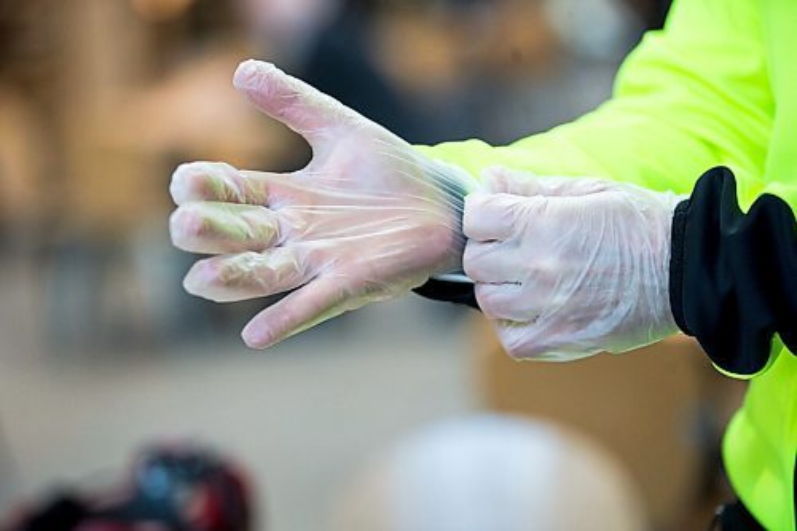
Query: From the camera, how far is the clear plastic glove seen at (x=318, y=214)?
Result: ~117.6 cm
